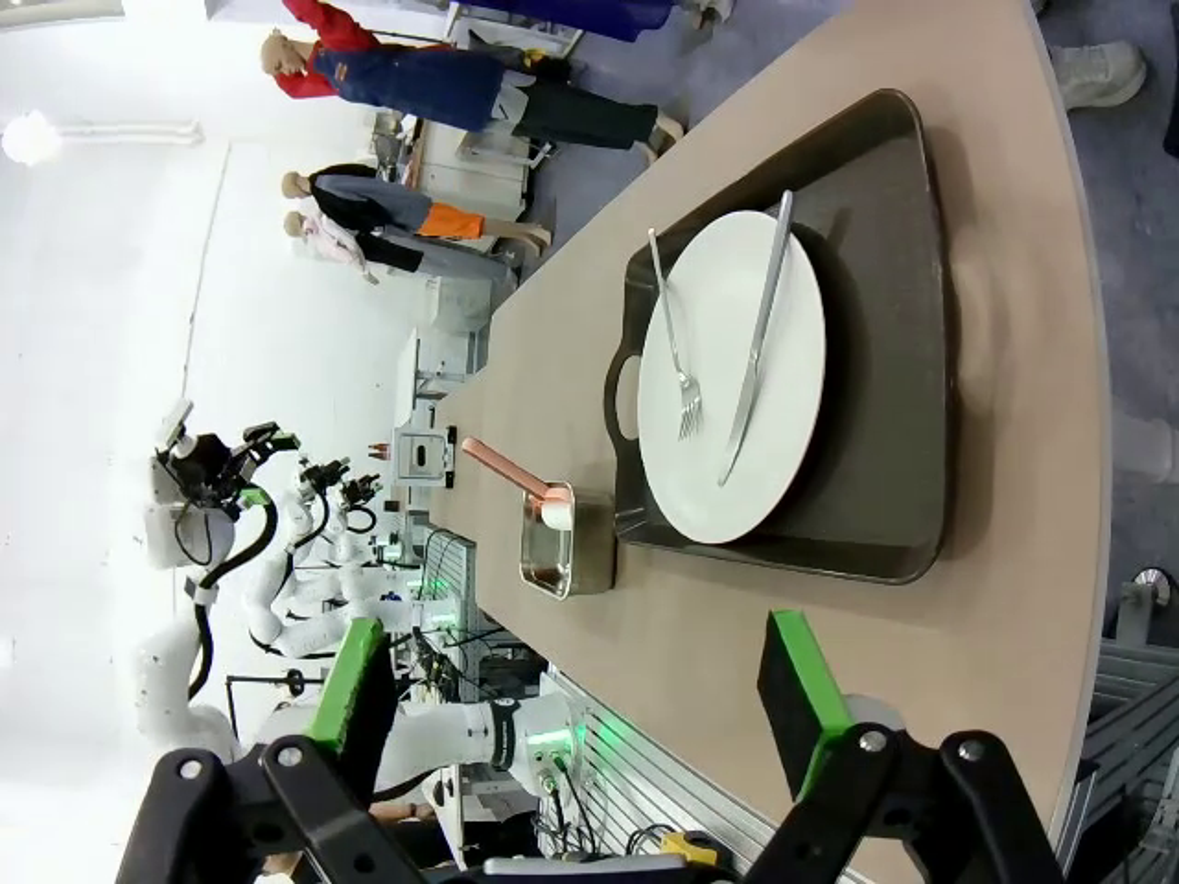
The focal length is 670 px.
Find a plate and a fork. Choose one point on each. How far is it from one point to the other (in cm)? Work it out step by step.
Plate: pixel (719, 275), depth ≈ 52.6 cm
Fork: pixel (689, 387), depth ≈ 56.0 cm
Gap in the image plane ≈ 9.2 cm
Depth gap = 56.0 − 52.6 = 3.4 cm
Straight-line distance = √(gap in the image plane² + depth gap²) = √(9.2² + 3.4²) = 9.8 cm
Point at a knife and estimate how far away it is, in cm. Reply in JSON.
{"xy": [747, 396], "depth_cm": 47.9}
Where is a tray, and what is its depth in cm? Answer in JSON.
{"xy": [861, 514], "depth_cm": 38.6}
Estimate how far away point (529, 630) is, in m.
0.972
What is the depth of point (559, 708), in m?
1.155
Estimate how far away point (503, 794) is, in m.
2.261
